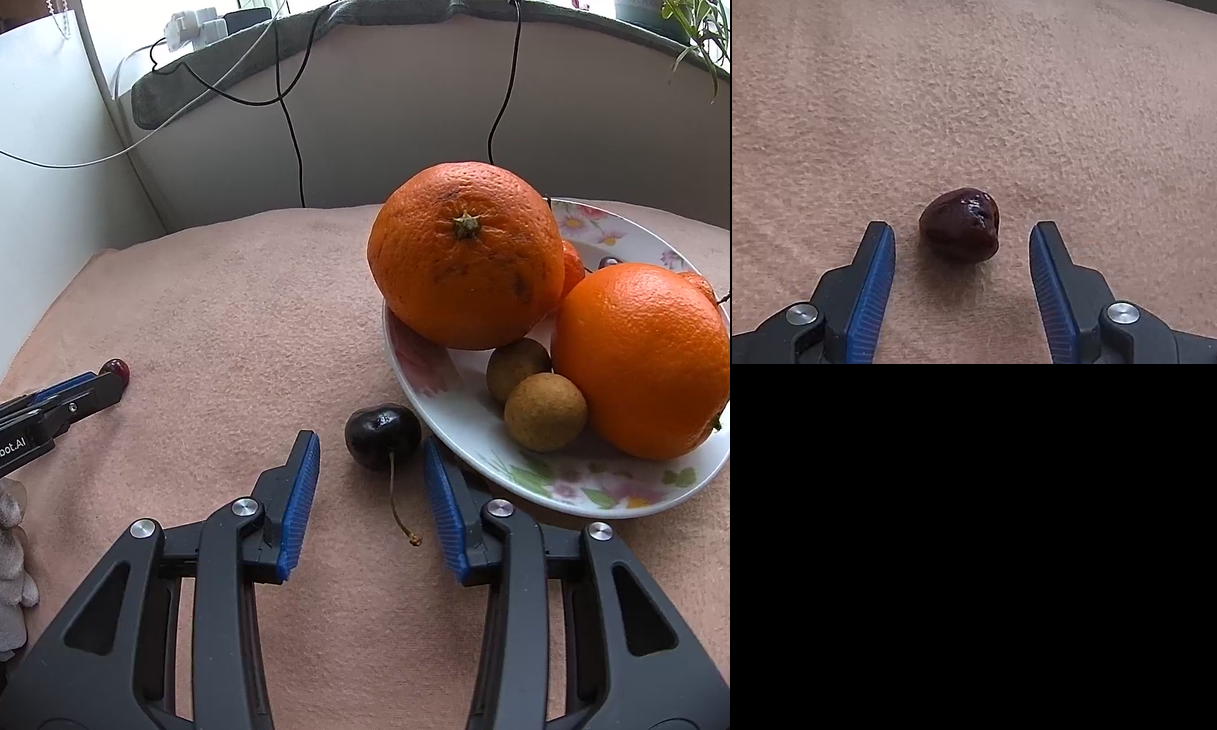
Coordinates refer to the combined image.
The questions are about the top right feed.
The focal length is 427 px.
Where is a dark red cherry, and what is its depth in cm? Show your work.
Location: (959, 223)
Edges: (918, 225), (998, 225)
Size in the image = 998 - 918 = 80 px
True size ≈ 2.4 cm
Depth = focal length × true size / size in the image = 427 × 2.4 / 80 = 12.8 cm
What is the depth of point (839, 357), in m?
0.071
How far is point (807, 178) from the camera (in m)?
0.131
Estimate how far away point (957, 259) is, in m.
0.119
